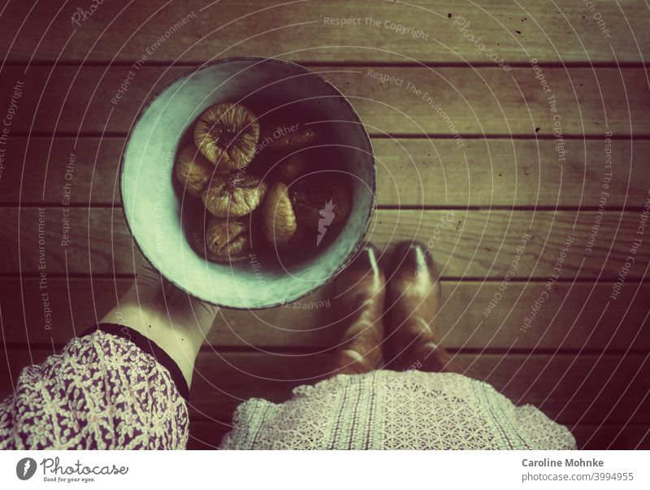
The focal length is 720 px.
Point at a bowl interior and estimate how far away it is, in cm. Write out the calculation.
Position in the image: (182, 212)
Edges: (167, 278), (321, 78)
Span in the image = sqrt((321 - 167)**2 + (278 - 78)**2) = 252 px
Real span ~ 15.9 cm
Depth = focal length * real span / span in the image = 720 * 15.9 / 252 = 45.4 cm
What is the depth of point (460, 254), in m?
0.572
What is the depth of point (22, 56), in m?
0.552
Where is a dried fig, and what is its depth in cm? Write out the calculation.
Position in the image: (227, 135)
Edges: (211, 106), (244, 166)
Span in the image = sqrt((244 - 211)**2 + (166 - 106)**2) = 68 px
Real span ~ 4.4 cm
Depth = focal length * real span / span in the image = 720 * 4.4 / 68 = 46.6 cm
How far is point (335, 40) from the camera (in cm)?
55.0
